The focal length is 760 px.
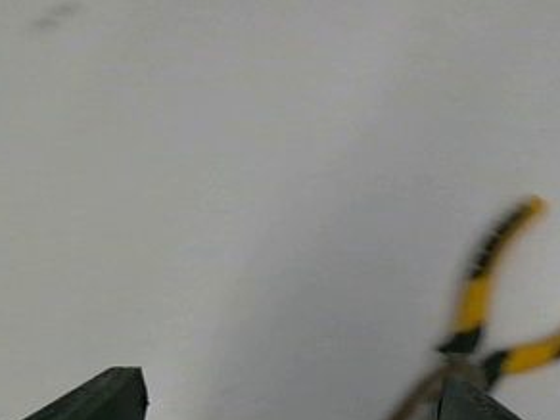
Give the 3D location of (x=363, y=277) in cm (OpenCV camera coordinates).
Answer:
(4.4, 3.6, 39.4)

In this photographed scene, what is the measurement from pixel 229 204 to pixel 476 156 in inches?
5.52

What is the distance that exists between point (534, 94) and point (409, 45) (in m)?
0.077

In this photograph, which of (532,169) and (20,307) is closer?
(20,307)

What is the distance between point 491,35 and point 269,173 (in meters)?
0.158

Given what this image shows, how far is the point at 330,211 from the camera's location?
40.6cm

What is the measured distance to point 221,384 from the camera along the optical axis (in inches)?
14.56

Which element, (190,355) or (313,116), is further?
(313,116)

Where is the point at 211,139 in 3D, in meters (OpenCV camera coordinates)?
(-0.036, -0.037, 0.416)

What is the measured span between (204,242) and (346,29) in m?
0.150

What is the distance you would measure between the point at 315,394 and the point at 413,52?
0.668 feet

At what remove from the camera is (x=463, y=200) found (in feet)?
1.355

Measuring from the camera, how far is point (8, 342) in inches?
14.60

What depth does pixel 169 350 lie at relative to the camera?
374 mm

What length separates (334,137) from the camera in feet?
1.381

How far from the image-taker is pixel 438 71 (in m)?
0.440

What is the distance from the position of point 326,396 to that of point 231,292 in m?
0.072

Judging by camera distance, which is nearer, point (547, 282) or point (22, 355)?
point (22, 355)

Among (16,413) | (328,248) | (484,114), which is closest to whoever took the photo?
(16,413)

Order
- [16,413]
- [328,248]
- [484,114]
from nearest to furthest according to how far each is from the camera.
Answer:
[16,413]
[328,248]
[484,114]

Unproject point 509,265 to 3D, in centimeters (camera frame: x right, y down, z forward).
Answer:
(12.4, 3.0, 40.1)

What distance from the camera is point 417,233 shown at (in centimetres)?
40.4

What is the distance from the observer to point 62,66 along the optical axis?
425mm
